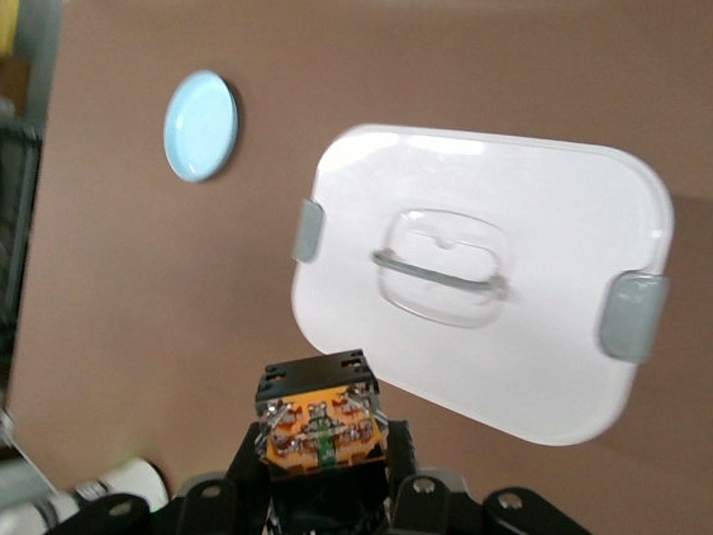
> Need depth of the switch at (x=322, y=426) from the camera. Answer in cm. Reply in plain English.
13.2 cm, roughly.
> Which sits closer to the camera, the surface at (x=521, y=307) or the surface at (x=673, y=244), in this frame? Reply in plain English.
The surface at (x=521, y=307).
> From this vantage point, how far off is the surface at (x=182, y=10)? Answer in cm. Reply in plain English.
Close to 92.0 cm.
